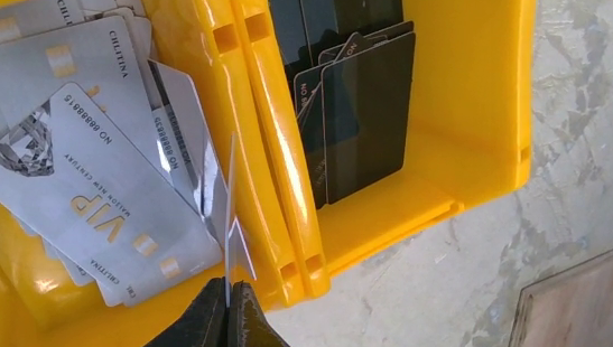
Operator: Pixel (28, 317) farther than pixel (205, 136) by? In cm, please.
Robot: 3.4
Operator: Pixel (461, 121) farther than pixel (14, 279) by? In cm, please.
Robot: 4.1
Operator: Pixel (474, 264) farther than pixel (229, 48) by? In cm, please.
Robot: 23.1
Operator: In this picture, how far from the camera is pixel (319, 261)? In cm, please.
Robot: 18.5
